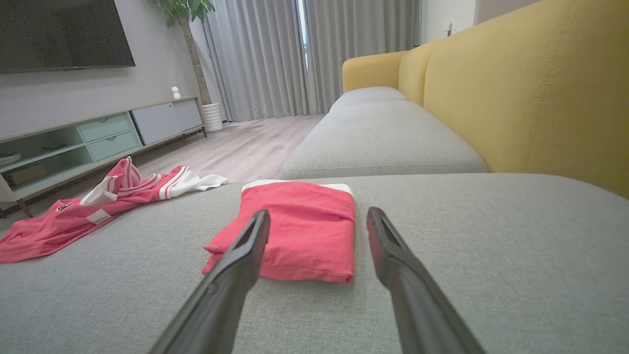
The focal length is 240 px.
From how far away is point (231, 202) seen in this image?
0.415m

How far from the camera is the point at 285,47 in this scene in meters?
3.363

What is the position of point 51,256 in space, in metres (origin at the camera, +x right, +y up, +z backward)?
(-0.389, -0.088, -0.339)

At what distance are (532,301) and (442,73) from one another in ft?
3.778

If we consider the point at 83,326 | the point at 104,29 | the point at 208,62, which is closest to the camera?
the point at 83,326

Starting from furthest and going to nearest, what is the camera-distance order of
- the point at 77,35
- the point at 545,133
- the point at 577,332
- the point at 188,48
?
the point at 188,48
the point at 77,35
the point at 545,133
the point at 577,332

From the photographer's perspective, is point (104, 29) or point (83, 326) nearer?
point (83, 326)

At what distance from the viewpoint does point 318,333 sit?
0.639 ft

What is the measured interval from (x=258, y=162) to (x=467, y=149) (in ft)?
4.924

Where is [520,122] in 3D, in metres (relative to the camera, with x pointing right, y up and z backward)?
(0.448, 0.163, -0.514)

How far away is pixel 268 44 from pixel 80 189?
2.867 m

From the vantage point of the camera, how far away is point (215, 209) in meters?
0.396

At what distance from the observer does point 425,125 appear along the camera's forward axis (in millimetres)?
827

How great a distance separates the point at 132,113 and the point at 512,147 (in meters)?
2.604

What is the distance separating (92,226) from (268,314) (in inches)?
15.16

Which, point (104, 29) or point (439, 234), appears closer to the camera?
point (439, 234)

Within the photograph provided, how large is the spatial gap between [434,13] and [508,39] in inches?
90.25

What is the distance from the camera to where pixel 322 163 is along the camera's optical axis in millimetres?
666

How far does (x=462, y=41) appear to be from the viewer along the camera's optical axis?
2.847 feet

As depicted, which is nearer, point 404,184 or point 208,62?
point 404,184

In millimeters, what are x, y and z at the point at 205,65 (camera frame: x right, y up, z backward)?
(-1602, 1915, -3494)

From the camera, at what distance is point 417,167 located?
1.956 feet

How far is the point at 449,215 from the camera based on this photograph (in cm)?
31.1
